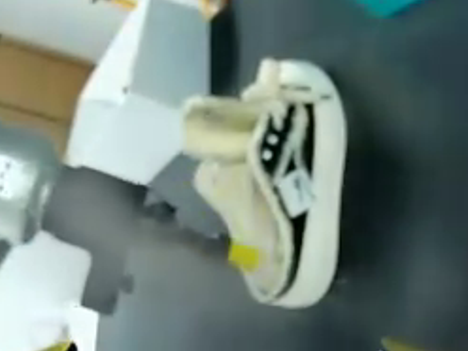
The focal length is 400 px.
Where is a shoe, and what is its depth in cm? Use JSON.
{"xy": [268, 148], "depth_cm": 33.1}
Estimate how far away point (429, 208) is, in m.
0.283
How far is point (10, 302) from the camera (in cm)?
141.7
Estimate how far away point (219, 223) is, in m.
0.523
